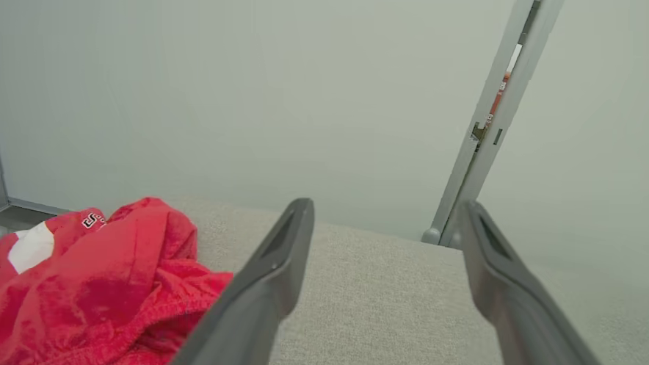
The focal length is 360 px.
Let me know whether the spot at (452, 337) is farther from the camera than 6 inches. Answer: Yep
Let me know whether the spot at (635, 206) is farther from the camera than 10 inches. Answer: Yep
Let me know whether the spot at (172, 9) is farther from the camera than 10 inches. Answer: Yep
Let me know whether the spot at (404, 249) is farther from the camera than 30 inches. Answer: Nope
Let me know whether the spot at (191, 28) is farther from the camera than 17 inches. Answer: Yep
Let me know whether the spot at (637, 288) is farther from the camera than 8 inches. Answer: Yep
